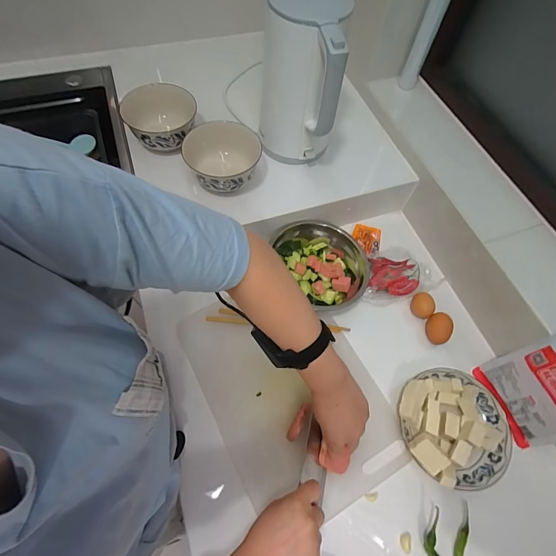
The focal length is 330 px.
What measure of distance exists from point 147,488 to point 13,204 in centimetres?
32.7

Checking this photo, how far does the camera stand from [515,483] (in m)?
0.538

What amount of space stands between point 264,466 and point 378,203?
1.834ft

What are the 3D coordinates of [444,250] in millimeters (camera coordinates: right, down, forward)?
(356, -59, 706)

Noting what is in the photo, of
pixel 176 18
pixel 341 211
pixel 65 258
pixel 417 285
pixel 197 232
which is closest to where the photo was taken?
pixel 65 258

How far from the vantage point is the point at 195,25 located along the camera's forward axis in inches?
34.20

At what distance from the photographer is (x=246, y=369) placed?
1.889 feet

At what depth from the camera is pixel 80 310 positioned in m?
0.229

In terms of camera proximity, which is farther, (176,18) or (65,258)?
(176,18)

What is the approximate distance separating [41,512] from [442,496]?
52.2cm

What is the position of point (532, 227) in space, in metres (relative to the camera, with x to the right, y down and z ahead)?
(0.464, -0.092, 0.602)

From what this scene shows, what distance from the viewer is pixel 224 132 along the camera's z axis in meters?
0.603

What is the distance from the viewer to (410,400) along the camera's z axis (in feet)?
1.723

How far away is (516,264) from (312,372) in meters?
0.446

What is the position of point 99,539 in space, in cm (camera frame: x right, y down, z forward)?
(-14.4, 21.1, 26.7)

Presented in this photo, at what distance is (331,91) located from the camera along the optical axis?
50.7 centimetres

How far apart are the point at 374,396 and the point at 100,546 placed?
446 mm

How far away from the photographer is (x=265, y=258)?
0.341 m

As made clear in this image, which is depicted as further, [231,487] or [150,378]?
[231,487]

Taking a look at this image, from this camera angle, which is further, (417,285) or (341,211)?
(341,211)

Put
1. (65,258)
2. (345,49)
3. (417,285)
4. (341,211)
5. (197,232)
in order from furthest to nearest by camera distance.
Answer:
(341,211) → (417,285) → (345,49) → (197,232) → (65,258)

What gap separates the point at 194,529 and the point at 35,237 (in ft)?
1.573

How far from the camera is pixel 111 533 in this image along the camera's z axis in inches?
11.14
